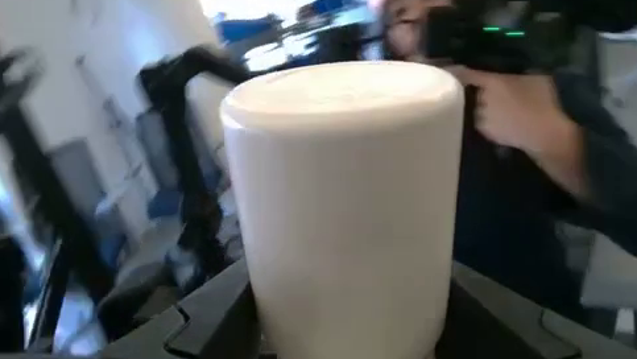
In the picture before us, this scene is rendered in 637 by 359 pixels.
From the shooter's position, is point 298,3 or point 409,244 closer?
point 409,244

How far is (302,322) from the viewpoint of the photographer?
0.080 meters

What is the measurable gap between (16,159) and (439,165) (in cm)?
56.8

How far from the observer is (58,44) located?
250.6 centimetres

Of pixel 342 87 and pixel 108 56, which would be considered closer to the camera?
pixel 342 87

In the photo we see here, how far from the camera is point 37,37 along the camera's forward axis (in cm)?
243.3

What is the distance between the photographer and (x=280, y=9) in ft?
11.129

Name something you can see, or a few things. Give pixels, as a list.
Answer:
- person (551, 157)

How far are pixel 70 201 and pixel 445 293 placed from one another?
56.6 cm

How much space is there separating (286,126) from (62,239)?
563mm

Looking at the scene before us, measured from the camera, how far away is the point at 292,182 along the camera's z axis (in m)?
0.070

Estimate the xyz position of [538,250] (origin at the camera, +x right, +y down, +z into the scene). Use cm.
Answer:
(31.4, 10.2, 62.5)

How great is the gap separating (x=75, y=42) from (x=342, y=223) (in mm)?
3038

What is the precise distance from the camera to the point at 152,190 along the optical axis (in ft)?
8.837

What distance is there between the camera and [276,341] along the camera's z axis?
8.7 cm

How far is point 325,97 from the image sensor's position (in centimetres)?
7.3

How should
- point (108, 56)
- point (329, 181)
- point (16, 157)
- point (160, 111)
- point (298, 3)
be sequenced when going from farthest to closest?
point (298, 3) > point (108, 56) > point (160, 111) > point (16, 157) > point (329, 181)

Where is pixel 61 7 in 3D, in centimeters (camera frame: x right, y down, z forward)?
(-155.5, -104.0, 251.4)
